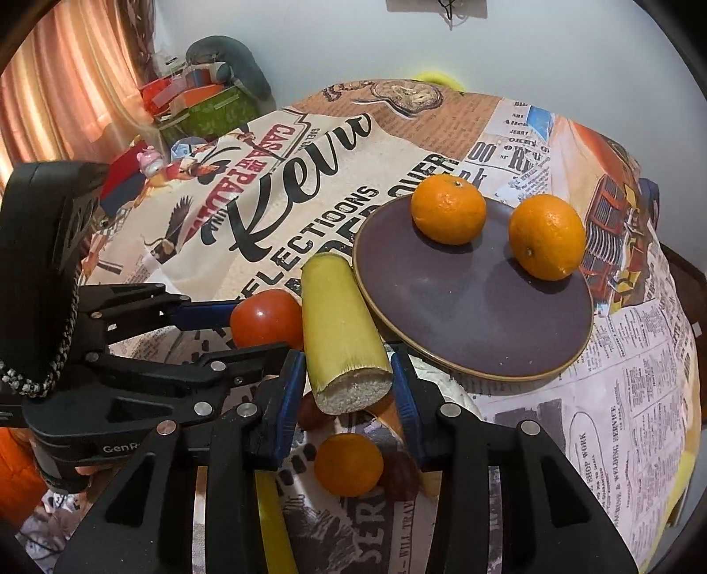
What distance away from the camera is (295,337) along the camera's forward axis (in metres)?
0.153

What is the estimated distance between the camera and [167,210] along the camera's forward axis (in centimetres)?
27.5

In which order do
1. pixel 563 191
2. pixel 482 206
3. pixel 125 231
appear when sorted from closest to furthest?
pixel 482 206
pixel 563 191
pixel 125 231

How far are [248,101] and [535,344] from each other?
1.688 m

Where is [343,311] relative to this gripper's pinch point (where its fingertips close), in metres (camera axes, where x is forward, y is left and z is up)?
(0.009, 0.002, 0.027)

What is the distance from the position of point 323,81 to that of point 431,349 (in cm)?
144.0

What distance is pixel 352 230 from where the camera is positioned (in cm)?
23.5

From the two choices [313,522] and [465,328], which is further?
[465,328]

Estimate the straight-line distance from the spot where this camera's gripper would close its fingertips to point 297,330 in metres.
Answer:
0.041

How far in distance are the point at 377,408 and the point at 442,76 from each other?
4.180 feet

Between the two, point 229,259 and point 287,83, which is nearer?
point 229,259

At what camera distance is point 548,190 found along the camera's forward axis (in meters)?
0.239

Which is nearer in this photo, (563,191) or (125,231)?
(563,191)

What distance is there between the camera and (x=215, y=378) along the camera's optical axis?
0.102 meters

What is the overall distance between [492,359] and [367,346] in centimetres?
7.8

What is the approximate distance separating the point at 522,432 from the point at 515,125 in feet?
1.531

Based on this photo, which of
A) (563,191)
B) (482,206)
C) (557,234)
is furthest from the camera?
(563,191)

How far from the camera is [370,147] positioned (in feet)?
1.062

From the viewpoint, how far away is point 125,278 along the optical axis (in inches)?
10.03

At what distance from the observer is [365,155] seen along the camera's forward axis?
1.040 ft

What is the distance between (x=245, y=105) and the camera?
121.1cm

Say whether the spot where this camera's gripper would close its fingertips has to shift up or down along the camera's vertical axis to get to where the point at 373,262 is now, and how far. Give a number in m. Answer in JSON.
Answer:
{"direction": "up", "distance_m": 0.058}

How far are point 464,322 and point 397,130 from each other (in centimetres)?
31.2

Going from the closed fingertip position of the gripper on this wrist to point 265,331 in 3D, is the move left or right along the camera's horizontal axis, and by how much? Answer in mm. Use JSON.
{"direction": "left", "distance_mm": 46}

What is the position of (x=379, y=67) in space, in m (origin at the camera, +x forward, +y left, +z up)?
(0.920, -0.155, 1.021)

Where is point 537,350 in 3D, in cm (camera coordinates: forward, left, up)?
(13.8, -12.0, -3.7)

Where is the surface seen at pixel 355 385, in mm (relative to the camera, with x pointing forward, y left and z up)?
(117, -5, -41)
